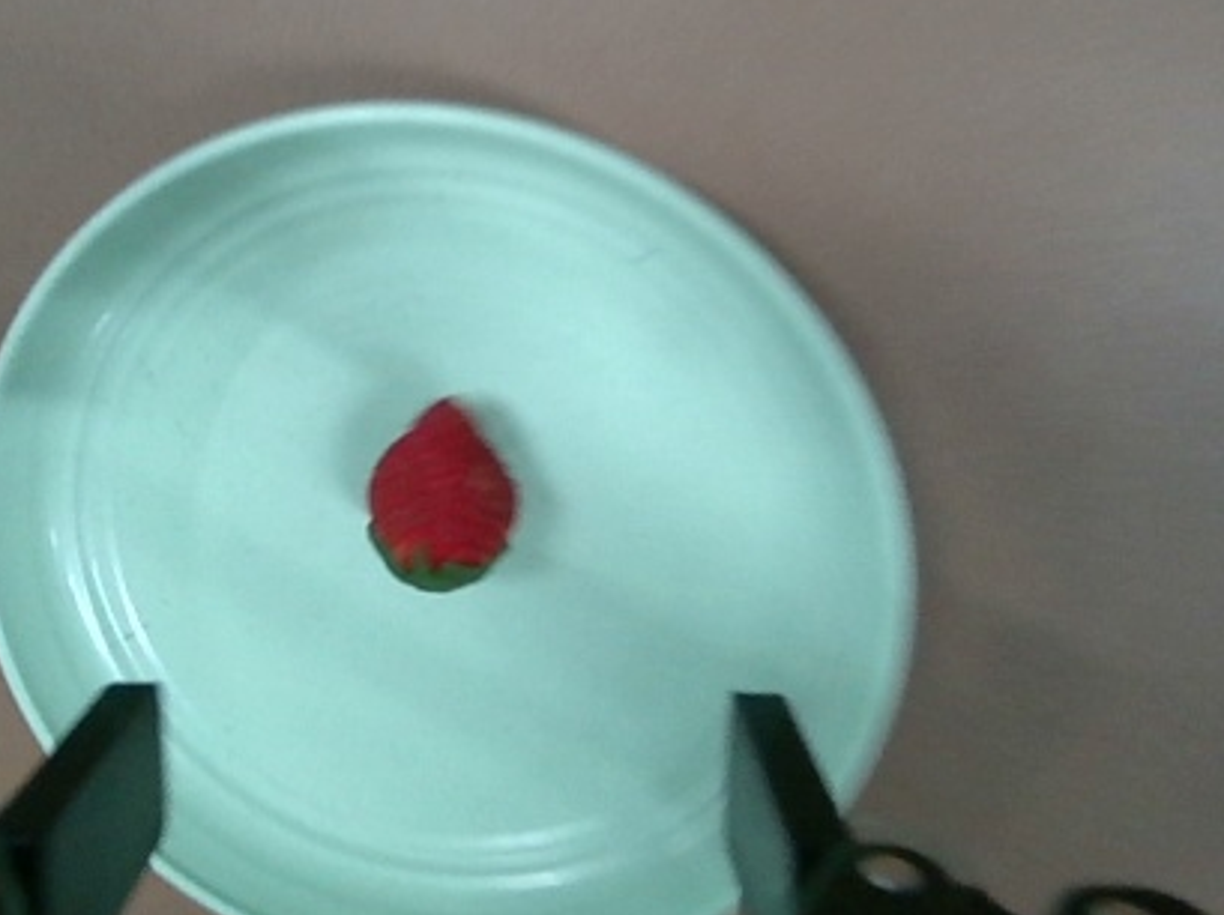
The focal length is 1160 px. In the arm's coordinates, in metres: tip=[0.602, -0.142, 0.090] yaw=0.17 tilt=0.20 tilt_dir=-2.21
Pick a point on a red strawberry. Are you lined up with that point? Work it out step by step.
Red strawberry: at (438, 485)
Where the gripper would land: (532, 523)
Offset right in the image ≈ -0.015 m
Offset up in the image ≈ 0.017 m
Image right, in the arm's axes = (cos(yaw), sin(yaw)) = (cos(0.17), sin(0.17)) = (0.986, 0.169)
Image up, in the arm's axes = (-sin(yaw), cos(yaw)) = (-0.169, 0.986)
Move = offset right × image right + offset up × image up = -0.015 × (0.986, 0.169) + 0.017 × (-0.169, 0.986) = (-0.018, 0.014) m
New position = tip + move = (0.602, -0.142) + (-0.018, 0.014) = (0.584, -0.128) m
Length of the move = √((-0.018)² + 0.014²) = 0.023 m
Lined up (within 0.02 m)? 0.023 ≥ 0.02, so no
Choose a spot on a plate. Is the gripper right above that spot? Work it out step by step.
Plate: at (444, 787)
Where the gripper would land: (532, 523)
Offset right in the image ≈ -0.023 m
Offset up in the image ≈ -0.067 m
Image right, in the arm's axes = (cos(yaw), sin(yaw)) = (cos(0.17), sin(0.17)) = (0.986, 0.169)
Image up, in the arm's axes = (-sin(yaw), cos(yaw)) = (-0.169, 0.986)
Move = offset right × image right + offset up × image up = -0.023 × (0.986, 0.169) + (-0.067) × (-0.169, 0.986) = (-0.011, -0.070) m
New position = tip + move = (0.602, -0.142) + (-0.011, -0.070) = (0.591, -0.212) m
Length of the move = √((-0.011)² + (-0.070)²) = 0.071 m
Lined up (within 0.02 m)? 0.071 ≥ 0.02, so no
